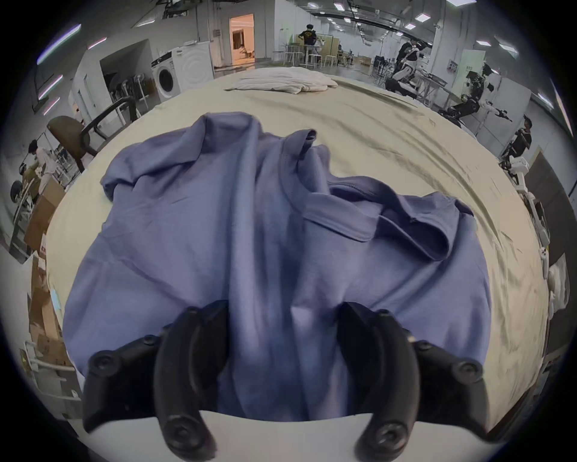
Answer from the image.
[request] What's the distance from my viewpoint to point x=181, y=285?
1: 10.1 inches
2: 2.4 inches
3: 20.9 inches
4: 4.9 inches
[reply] 4
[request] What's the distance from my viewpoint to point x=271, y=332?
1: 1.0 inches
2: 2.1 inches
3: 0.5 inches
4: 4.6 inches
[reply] 4
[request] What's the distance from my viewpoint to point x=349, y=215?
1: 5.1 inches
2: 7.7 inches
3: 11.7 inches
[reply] 1
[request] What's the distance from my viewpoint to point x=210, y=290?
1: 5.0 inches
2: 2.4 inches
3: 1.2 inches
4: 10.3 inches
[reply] 1
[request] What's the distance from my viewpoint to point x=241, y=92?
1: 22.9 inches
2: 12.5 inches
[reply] 2
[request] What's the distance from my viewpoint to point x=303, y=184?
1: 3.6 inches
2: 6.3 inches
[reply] 2
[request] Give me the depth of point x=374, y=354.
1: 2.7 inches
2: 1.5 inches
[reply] 1
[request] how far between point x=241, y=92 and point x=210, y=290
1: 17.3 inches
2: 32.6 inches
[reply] 1
